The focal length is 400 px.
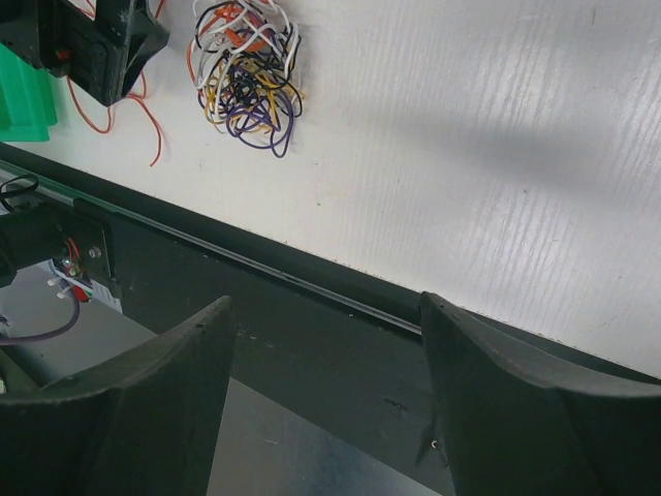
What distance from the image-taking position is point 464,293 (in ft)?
0.841

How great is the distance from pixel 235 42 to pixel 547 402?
0.235 meters

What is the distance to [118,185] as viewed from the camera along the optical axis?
15.97 inches

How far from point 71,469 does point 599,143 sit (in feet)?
0.760

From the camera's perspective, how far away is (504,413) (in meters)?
0.079

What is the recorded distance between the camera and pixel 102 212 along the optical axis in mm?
431

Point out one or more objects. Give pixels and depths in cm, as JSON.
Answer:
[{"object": "black rail", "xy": [258, 300], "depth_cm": 35.1}]

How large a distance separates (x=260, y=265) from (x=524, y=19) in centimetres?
24.7

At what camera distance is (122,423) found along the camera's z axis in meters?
0.068

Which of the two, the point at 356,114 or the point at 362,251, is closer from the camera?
the point at 356,114

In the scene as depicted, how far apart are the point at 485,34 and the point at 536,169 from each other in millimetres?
74

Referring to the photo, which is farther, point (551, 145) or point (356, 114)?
point (356, 114)

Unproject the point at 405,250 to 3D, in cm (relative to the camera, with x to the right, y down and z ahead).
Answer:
(4.9, -0.2, 26.7)

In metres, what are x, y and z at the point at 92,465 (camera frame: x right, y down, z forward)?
(-0.036, 0.032, 0.061)

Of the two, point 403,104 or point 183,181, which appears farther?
point 183,181

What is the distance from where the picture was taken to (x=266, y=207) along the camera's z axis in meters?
0.314

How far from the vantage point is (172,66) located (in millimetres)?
312

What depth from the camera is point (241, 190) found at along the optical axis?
32.1 cm
